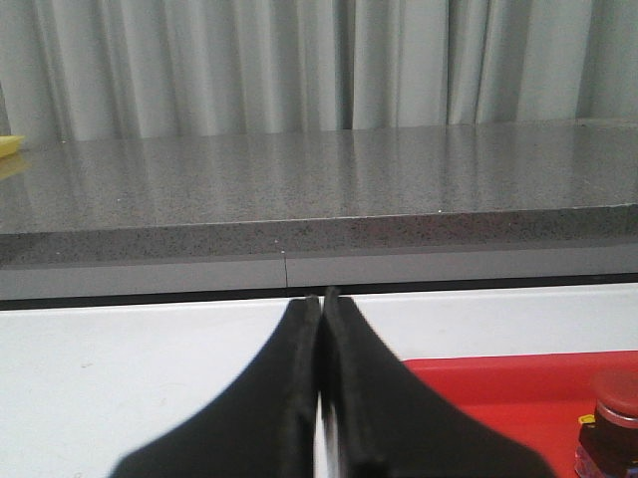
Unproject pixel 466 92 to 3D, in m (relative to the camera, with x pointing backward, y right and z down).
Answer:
(-1.091, 0.325, -0.277)

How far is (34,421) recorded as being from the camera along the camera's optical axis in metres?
0.40

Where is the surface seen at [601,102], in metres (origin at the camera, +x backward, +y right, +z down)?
(-1.150, 0.657, -0.268)

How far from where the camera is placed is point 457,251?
55.8 cm

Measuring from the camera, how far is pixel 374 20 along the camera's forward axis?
41.13 inches

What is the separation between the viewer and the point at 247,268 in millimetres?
570

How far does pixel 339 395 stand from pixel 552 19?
1.20 m

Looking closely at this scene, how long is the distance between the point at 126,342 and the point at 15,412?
0.11 meters

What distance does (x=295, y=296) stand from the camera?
58.1 centimetres

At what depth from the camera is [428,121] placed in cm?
111.0

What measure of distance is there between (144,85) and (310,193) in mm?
655

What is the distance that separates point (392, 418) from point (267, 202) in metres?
0.55

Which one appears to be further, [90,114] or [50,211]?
[90,114]

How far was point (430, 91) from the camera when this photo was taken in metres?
1.08

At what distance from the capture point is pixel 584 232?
0.54 meters

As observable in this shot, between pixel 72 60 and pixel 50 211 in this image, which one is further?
pixel 72 60

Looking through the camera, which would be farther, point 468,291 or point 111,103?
point 111,103

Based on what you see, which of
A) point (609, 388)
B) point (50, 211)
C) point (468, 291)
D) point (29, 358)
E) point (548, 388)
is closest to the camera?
point (609, 388)

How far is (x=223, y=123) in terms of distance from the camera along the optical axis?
113.4cm

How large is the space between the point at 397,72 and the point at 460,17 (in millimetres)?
169

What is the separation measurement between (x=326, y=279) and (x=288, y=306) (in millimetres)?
466

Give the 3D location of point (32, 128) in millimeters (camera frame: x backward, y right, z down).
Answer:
(-1139, -664, -203)

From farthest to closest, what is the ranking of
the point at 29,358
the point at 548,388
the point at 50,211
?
the point at 50,211
the point at 29,358
the point at 548,388
